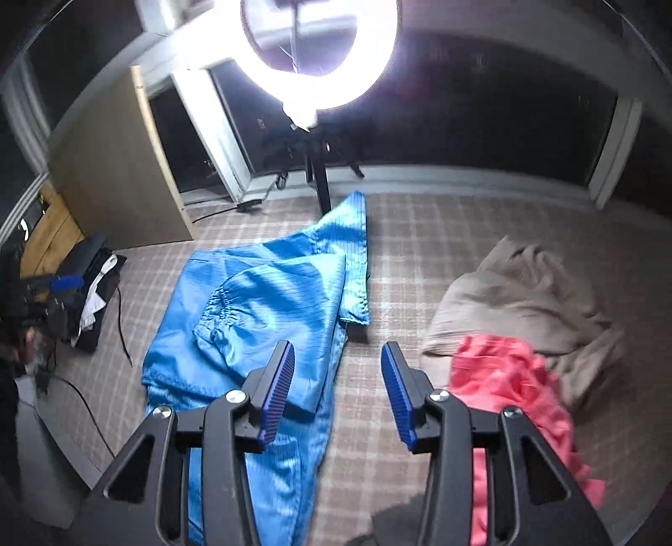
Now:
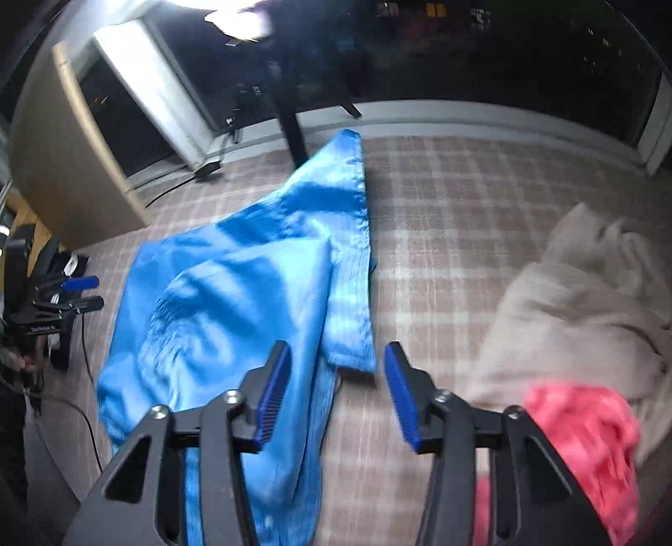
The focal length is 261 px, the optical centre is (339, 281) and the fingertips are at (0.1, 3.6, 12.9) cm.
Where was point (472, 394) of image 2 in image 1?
[425, 346]
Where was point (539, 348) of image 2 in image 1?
[468, 319]
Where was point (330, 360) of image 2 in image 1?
[344, 318]
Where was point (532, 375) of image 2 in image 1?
[463, 333]
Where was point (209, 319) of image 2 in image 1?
[260, 304]
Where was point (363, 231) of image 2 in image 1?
[363, 253]
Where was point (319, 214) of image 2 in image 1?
[338, 242]
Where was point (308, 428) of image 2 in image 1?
[327, 370]
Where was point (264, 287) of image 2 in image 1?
[305, 280]
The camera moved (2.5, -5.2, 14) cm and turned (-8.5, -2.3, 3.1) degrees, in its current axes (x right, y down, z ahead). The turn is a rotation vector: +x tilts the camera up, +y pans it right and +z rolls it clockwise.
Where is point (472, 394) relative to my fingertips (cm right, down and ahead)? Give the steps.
Same point in image 1: (425, 346)
Lens distortion: too large to triangulate
Depth by eye ~ 16.1 cm
Right of the camera ~ 9.8 cm
Down from the camera ~ 8.3 cm
From the fingertips = (right, down, depth) - fingertips = (9.8, 8.3, 16.1) - (0.1, 3.6, 12.9) = (9.7, 4.7, 3.2) cm
Between the fingers? no
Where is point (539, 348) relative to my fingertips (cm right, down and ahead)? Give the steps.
Same point in image 1: (468, 319)
Lens distortion: too large to triangulate
Depth by eye ~ 14.8 cm
Right of the camera ~ 15.0 cm
Down from the camera ~ 5.0 cm
From the fingertips = (right, down, depth) - fingertips = (15.0, 5.0, 14.8) - (0.1, 3.6, 12.9) = (14.9, 1.4, 1.9) cm
Between the fingers? no
